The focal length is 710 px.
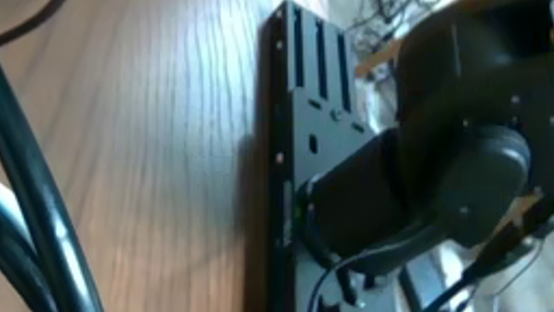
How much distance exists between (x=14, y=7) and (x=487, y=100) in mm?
248

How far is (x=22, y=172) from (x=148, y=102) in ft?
1.07

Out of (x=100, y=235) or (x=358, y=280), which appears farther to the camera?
(x=358, y=280)

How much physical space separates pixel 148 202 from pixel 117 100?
0.07 meters

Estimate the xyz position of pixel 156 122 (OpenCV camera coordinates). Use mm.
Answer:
(-70, -19, 404)

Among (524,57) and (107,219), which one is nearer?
(524,57)

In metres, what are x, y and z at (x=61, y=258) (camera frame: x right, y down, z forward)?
(-0.027, 0.013, 0.086)

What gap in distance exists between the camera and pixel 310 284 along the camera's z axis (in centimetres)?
36.5

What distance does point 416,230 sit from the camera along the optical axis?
334 mm

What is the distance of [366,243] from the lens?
36.0 centimetres

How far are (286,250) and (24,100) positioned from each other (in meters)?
0.16

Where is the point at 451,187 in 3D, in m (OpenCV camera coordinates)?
(0.068, 0.013, 0.305)

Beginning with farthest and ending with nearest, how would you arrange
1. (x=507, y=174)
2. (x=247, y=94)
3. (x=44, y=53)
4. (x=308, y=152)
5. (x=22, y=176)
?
(x=247, y=94)
(x=308, y=152)
(x=44, y=53)
(x=507, y=174)
(x=22, y=176)

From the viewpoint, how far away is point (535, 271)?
2.39 m

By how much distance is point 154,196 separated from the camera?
371 mm

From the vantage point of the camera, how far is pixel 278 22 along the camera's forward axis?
0.54m

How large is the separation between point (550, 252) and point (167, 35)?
2.32 meters

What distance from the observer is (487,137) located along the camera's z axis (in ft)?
0.96

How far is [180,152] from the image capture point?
404 mm

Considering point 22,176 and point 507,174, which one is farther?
point 507,174

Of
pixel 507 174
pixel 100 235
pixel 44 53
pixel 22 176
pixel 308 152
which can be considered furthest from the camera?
pixel 308 152

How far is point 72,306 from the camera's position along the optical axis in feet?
0.28

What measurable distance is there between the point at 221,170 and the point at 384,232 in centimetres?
10.9
